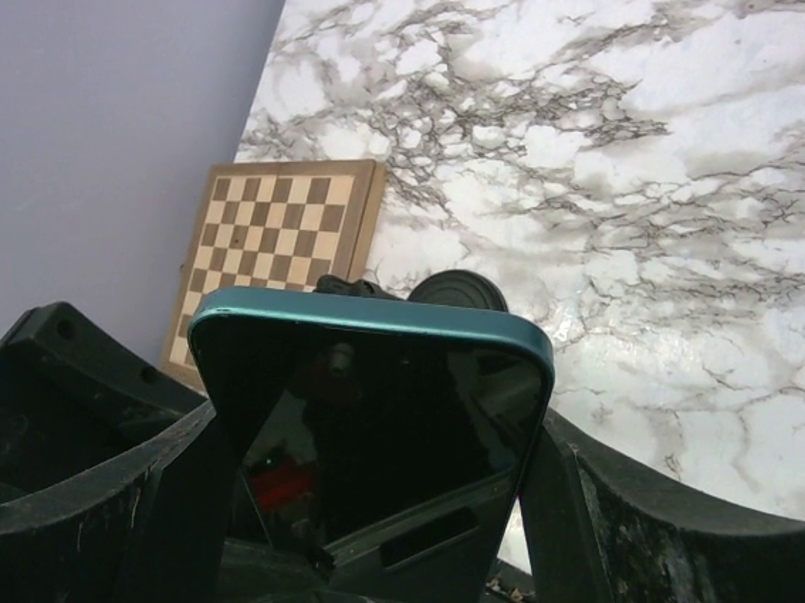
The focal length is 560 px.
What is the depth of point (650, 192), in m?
0.449
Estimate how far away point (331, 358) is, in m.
0.107
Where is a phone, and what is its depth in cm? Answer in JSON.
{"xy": [384, 417], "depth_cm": 11.8}
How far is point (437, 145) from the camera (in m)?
0.576
